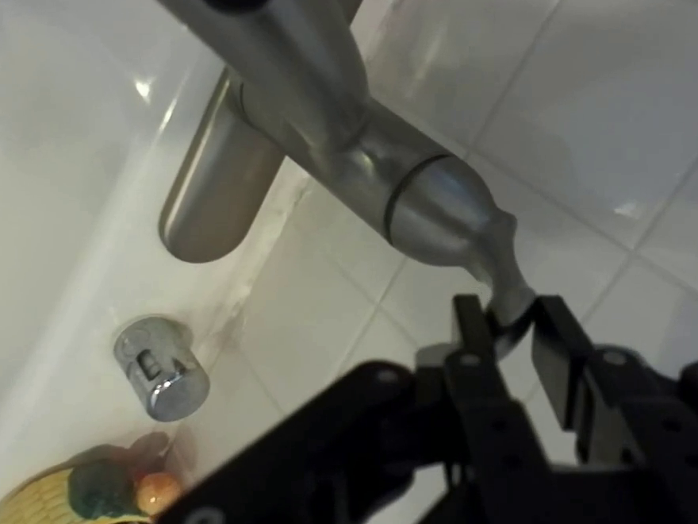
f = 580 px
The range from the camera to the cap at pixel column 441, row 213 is 0.24 m.
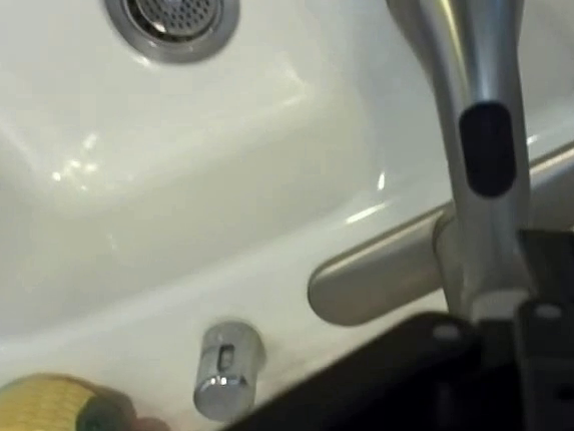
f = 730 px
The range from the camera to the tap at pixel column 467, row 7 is 0.25 m.
